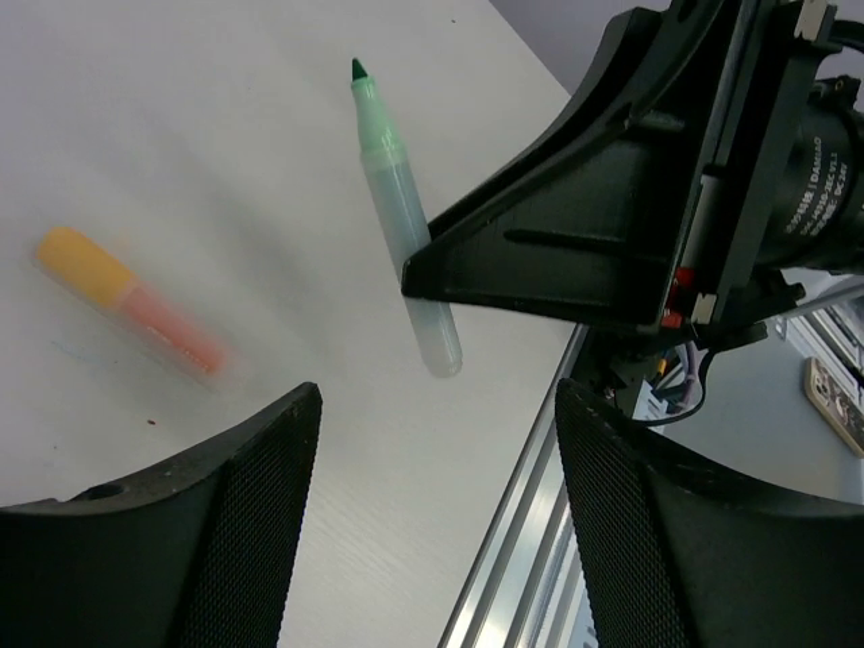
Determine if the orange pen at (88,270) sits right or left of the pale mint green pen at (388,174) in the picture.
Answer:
Left.
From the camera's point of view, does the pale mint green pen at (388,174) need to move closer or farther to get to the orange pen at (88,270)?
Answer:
Farther.
